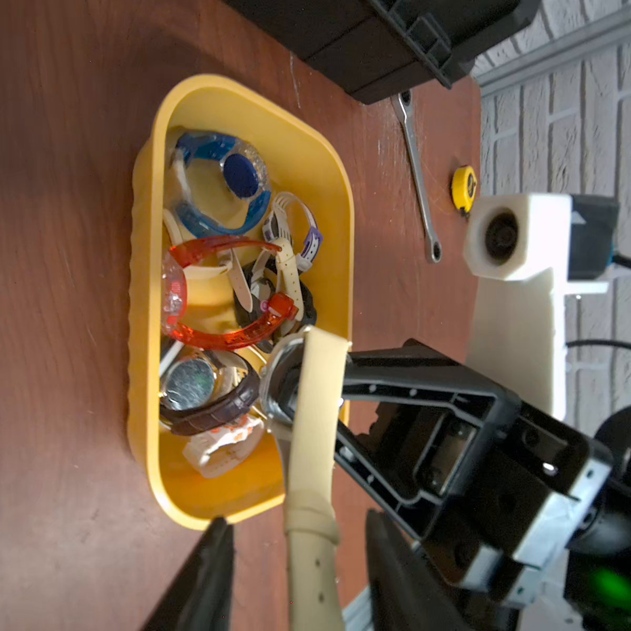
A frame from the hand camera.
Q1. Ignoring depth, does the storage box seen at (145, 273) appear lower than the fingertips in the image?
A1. no

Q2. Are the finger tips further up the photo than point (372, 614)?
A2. yes

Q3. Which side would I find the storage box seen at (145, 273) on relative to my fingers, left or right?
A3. left

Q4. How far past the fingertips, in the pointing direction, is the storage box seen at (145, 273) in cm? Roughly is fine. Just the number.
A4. 12

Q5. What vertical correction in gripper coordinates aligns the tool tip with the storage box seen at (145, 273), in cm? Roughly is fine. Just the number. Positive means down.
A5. -2

